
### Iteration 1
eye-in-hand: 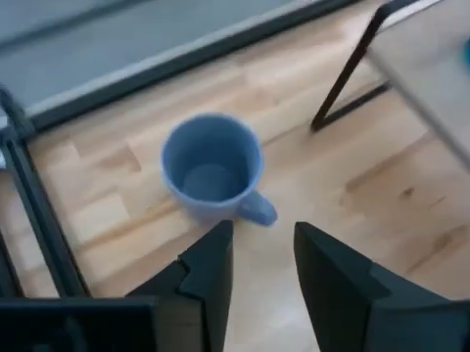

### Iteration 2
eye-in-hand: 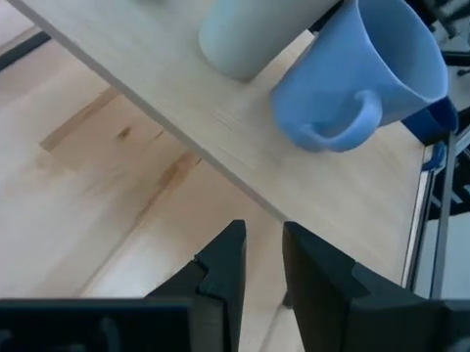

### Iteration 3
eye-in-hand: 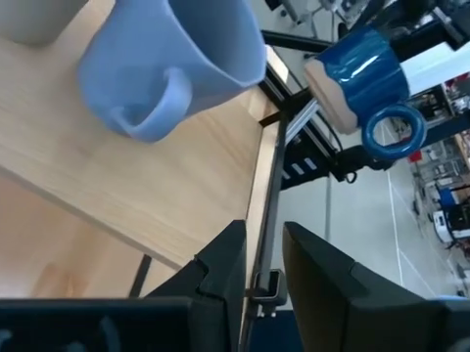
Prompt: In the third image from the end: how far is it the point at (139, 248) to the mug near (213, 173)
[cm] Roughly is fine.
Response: Roughly 11 cm

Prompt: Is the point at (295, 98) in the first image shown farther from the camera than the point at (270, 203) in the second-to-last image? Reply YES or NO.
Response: YES

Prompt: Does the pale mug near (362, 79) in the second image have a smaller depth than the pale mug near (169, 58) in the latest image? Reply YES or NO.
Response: NO

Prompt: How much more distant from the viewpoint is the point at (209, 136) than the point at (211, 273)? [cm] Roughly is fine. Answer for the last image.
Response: Roughly 23 cm

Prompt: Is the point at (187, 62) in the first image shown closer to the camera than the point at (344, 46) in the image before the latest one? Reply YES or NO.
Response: NO

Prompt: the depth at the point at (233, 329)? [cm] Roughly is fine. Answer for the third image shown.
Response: Roughly 6 cm

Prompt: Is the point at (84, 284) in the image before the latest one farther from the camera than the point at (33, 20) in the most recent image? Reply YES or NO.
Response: YES

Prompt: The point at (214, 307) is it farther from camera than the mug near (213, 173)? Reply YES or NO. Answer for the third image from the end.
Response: NO

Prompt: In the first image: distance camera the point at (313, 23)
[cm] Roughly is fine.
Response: Roughly 44 cm

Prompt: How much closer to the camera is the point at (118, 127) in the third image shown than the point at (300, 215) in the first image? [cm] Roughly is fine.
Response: 14 cm

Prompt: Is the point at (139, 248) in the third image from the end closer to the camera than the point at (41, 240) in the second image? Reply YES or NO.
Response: NO

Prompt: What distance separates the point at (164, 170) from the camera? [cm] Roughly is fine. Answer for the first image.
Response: Roughly 26 cm

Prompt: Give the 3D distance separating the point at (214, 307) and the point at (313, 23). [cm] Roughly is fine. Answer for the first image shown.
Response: Roughly 46 cm

